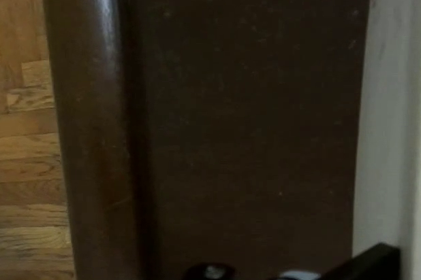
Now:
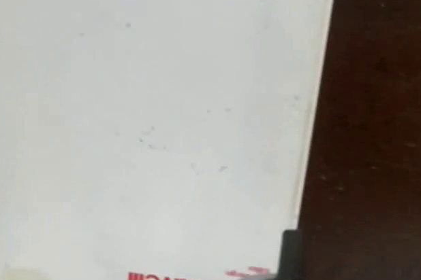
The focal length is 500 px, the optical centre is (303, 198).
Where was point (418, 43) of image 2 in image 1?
out of view
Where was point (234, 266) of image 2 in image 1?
out of view
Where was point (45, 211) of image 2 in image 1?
out of view
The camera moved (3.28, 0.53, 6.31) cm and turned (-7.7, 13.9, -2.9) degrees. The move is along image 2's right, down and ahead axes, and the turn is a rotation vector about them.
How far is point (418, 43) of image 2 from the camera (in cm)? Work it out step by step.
Match in image 1: out of view, so can't triangulate
Estimated depth ≈ 18.7 cm
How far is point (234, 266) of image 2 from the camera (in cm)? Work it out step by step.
Match in image 1: out of view, so can't triangulate
Estimated depth ≈ 21.2 cm
